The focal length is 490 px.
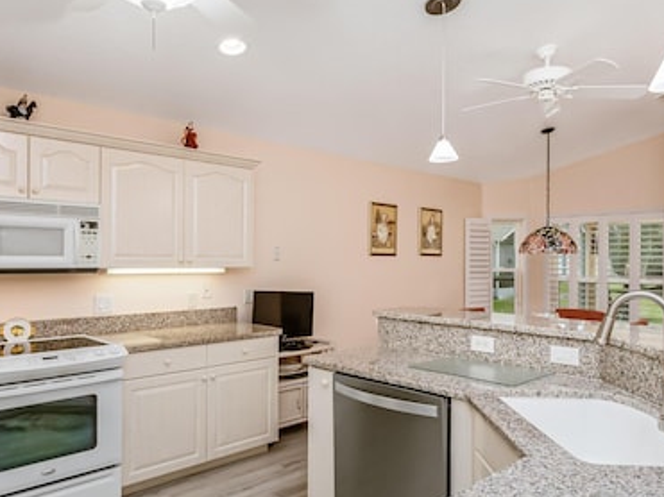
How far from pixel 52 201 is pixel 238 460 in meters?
2.06

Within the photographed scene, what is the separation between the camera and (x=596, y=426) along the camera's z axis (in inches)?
67.3

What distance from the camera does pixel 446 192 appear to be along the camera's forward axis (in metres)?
6.00

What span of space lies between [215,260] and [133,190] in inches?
29.3

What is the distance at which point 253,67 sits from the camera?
3.10m

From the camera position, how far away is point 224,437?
3225 mm

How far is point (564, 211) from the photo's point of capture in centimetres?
600

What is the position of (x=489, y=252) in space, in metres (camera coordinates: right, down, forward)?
(2.02, 0.06, 6.44)

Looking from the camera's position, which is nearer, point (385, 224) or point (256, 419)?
point (256, 419)

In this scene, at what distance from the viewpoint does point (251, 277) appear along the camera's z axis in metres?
4.01

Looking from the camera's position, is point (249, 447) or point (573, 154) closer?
point (249, 447)

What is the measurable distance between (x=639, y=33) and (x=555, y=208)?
3089 mm

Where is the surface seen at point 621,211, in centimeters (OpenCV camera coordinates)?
(318, -40, 554)

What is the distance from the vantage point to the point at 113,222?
299cm

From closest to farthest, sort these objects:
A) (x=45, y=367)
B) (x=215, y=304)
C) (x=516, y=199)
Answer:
(x=45, y=367) < (x=215, y=304) < (x=516, y=199)

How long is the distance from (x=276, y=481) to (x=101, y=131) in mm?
2544

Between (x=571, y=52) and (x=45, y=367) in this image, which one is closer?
(x=45, y=367)

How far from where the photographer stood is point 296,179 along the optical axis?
172 inches

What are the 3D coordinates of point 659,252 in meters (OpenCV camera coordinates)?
(3.41, 0.05, 5.27)

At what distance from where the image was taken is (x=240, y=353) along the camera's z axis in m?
3.35

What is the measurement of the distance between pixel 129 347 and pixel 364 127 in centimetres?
261

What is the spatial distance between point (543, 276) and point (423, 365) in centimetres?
444

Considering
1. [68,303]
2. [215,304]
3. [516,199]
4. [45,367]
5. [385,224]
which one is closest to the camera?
[45,367]
